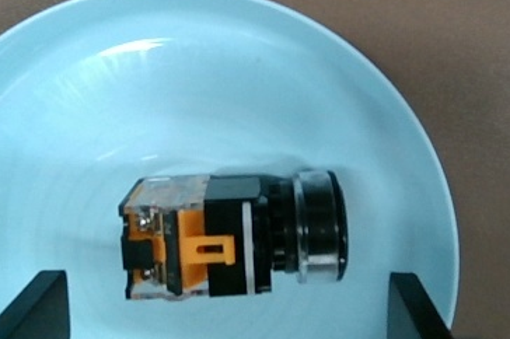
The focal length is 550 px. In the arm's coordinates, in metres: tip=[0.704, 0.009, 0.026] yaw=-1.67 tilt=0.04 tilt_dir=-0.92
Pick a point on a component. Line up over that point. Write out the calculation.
Component: pixel (203, 234)
Going straight down, the gripper lands at: (228, 302)
Offset right in the picture ≈ -0.006 m
Offset up in the picture ≈ 0.022 m
Picture right, in the arm's axes = (cos(yaw), sin(yaw)) = (cos(-1.67), sin(-1.67)) = (-0.099, -0.995)
Picture up, in the arm's axes = (-sin(yaw), cos(yaw)) = (0.995, -0.099)
Move = offset right × picture right + offset up × picture up = -0.006 × (-0.099, -0.995) + 0.022 × (0.995, -0.099) = (0.022, 0.004) m
New position = tip + move = (0.704, 0.009) + (0.022, 0.004) = (0.726, 0.013) m
Distance to move = √(0.022² + 0.004²) = 0.022 m
Lined up before the move (within 0.02 m)? 0.022 ≥ 0.02, so no
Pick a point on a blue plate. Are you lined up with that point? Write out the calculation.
Blue plate: pixel (132, 83)
Going straight down, the gripper lands at: (228, 302)
Offset right in the picture ≈ -0.032 m
Offset up in the picture ≈ 0.066 m
Picture right, in the arm's axes = (cos(yaw), sin(yaw)) = (cos(-1.67), sin(-1.67)) = (-0.099, -0.995)
Picture up, in the arm's axes = (-sin(yaw), cos(yaw)) = (0.995, -0.099)
Move = offset right × picture right + offset up × picture up = -0.032 × (-0.099, -0.995) + 0.066 × (0.995, -0.099) = (0.069, 0.025) m
New position = tip + move = (0.704, 0.009) + (0.069, 0.025) = (0.773, 0.034) m
Distance to move = √(0.069² + 0.025²) = 0.073 m
Lined up (within 0.02 m)? 0.073 ≥ 0.02, so no
